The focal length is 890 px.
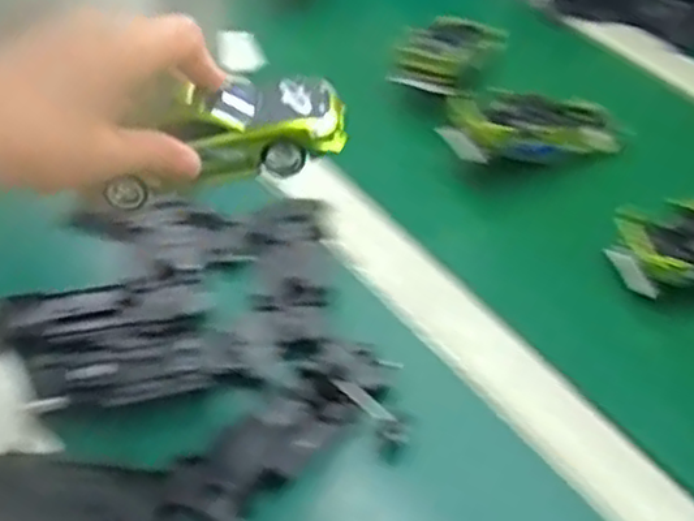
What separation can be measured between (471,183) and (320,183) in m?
0.155

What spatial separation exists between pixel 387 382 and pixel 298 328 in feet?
0.200

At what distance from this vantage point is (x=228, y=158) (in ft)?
1.341

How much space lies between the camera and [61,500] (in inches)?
16.48

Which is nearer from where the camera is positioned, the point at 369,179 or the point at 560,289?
the point at 560,289

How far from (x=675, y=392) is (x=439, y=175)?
0.244 metres

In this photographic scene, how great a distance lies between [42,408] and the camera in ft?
1.495

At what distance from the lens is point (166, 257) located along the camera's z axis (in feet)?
1.716

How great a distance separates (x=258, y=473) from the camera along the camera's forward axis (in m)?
0.437

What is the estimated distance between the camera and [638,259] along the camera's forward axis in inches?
21.52

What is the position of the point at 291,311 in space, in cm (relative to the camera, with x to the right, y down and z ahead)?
(-3.2, 2.9, 51.2)

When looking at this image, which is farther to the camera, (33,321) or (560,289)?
(560,289)

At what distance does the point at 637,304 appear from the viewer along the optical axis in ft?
2.046

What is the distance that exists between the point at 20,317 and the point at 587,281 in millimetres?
383

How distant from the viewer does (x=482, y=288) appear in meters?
0.689

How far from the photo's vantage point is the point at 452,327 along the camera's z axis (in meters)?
0.540

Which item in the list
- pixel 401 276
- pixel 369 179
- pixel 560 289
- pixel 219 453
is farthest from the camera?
pixel 369 179

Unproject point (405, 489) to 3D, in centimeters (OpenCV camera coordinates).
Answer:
(3.1, 12.1, 47.1)

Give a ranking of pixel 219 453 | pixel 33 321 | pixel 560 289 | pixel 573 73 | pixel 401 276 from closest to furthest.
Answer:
pixel 219 453 → pixel 33 321 → pixel 401 276 → pixel 560 289 → pixel 573 73

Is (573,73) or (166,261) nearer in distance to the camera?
(166,261)

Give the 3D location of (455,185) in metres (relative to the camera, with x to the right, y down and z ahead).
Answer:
(0.085, -0.059, 0.703)

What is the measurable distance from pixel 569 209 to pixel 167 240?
0.983ft

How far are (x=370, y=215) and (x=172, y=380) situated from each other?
18.8 cm
